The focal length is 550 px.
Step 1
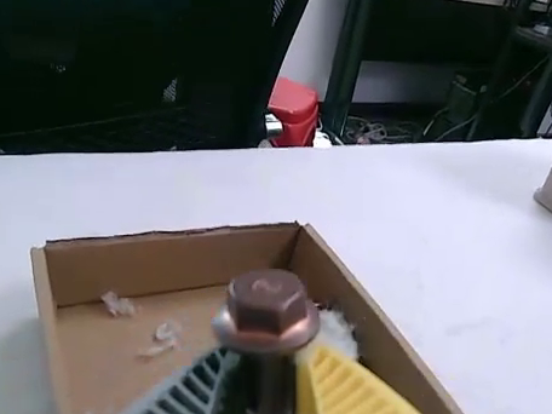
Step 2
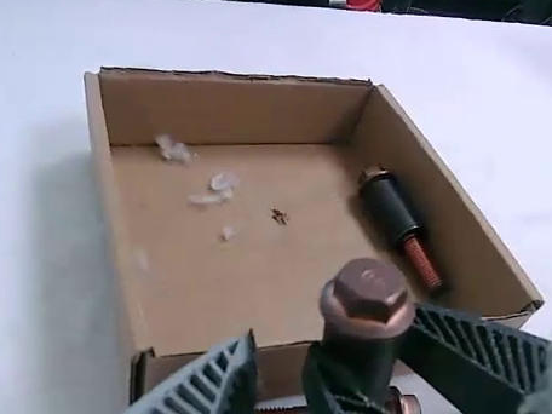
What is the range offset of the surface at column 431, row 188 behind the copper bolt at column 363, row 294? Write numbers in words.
Seventeen centimetres

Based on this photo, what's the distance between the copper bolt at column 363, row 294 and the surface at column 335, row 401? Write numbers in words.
Two centimetres

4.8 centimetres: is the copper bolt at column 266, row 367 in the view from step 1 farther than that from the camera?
Yes

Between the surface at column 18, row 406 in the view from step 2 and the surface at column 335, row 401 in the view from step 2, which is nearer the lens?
The surface at column 335, row 401 in the view from step 2

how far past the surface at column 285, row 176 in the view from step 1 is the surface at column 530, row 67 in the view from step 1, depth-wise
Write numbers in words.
One hundred fifty-seven centimetres

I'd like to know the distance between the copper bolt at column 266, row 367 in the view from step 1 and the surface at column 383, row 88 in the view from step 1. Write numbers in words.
Two hundred forty-nine centimetres

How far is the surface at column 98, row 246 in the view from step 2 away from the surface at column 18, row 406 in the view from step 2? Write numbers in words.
Eight centimetres

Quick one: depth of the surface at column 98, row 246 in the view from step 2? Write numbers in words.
Twenty-five centimetres

